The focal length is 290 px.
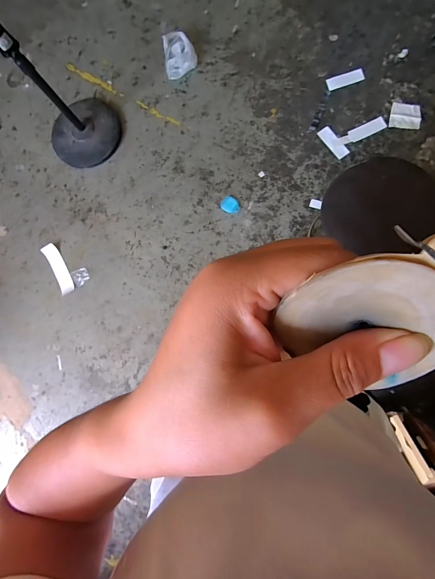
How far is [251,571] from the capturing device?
16.1 centimetres

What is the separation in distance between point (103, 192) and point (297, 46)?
116.0 centimetres

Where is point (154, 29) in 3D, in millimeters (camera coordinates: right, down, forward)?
(-317, -1302, 1451)

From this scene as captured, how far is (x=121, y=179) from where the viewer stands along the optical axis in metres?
1.411

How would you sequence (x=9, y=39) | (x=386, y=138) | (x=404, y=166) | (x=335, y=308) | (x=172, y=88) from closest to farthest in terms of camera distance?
(x=335, y=308) → (x=404, y=166) → (x=9, y=39) → (x=386, y=138) → (x=172, y=88)

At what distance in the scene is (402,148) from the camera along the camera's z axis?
1.269 meters

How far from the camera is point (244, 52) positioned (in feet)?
4.564

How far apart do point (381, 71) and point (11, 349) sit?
2.132 m

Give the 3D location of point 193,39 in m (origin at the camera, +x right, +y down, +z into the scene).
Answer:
(-0.116, -1.233, 1.430)

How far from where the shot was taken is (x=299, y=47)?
1.380m

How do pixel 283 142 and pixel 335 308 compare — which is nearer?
pixel 335 308

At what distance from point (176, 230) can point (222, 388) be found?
1.336m

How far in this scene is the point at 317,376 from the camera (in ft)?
0.316

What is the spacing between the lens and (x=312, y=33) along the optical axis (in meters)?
1.368

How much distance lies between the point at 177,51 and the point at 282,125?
2.069 feet

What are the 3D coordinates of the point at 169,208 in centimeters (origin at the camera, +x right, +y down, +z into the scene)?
(-22.9, -38.7, 138.6)

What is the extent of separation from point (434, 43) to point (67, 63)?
67.68 inches

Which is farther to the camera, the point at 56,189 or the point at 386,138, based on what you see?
the point at 56,189

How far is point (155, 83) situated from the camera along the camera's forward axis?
142.4 cm

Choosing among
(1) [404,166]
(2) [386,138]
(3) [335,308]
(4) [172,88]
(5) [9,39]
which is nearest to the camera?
(3) [335,308]

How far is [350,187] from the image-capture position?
32.80 inches

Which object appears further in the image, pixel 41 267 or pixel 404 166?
pixel 41 267

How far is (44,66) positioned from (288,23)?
1227mm
